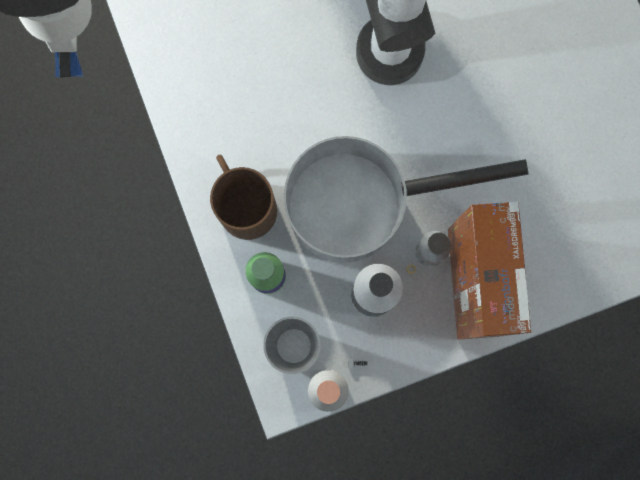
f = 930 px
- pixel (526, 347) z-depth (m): 2.21
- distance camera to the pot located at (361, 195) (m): 1.37
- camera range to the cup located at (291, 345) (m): 1.35
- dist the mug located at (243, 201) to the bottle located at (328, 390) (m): 0.33
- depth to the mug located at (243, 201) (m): 1.37
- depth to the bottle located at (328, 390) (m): 1.21
